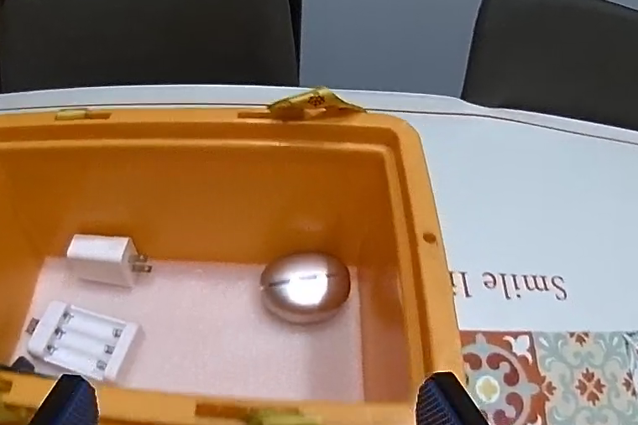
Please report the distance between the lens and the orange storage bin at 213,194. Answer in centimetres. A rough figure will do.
34 cm
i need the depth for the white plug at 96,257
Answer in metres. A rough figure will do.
0.36 m
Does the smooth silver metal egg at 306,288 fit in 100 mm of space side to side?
yes
